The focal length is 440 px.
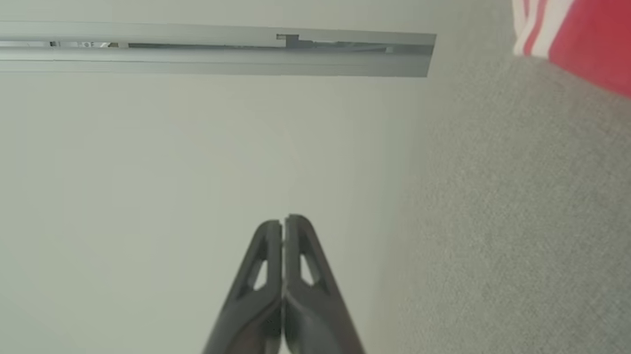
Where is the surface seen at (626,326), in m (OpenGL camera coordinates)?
(0.118, -0.057, -0.172)

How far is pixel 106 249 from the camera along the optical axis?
2.889ft

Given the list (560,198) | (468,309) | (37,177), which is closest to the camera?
(560,198)

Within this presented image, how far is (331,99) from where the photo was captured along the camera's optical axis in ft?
2.440

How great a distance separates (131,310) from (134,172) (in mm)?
379

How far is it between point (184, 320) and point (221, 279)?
16.8cm

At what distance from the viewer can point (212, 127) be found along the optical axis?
75.5cm

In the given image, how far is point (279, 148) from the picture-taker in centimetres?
78.5

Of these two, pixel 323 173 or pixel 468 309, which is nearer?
pixel 468 309

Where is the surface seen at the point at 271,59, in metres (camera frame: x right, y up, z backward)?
(-0.072, 0.189, -0.706)

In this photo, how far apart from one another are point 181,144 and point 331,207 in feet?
1.010

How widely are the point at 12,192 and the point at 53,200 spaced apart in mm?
77

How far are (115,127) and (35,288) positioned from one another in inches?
18.82

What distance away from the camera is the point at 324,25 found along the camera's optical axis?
68.1cm

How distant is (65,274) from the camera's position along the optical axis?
2.989 ft

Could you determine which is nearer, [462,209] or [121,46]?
[462,209]

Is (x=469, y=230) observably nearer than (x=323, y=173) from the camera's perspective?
Yes

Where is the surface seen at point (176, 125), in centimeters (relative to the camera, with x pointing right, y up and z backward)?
(-24.3, 8.9, -74.9)

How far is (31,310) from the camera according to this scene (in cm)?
96.0

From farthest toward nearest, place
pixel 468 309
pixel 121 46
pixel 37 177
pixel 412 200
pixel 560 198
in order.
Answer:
pixel 37 177
pixel 121 46
pixel 412 200
pixel 468 309
pixel 560 198

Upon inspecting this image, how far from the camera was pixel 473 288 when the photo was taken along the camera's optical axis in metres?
0.281

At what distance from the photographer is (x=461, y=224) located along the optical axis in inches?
11.87

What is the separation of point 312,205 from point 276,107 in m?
0.209
